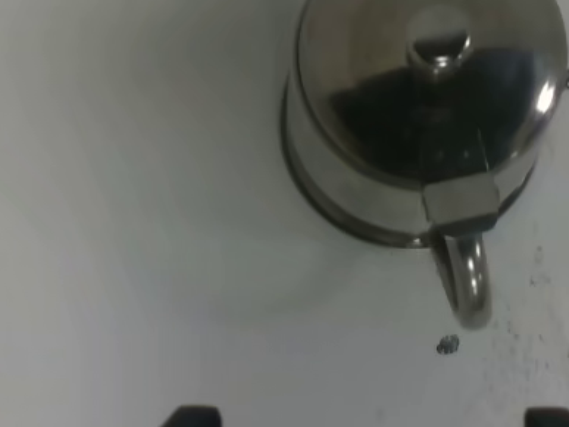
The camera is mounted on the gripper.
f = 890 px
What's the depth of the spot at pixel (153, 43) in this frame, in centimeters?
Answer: 34.9 cm.
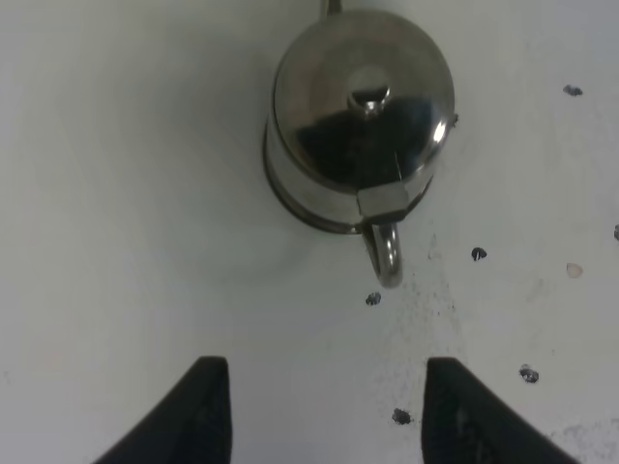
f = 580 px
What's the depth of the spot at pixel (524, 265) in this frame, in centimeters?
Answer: 32.8 cm.
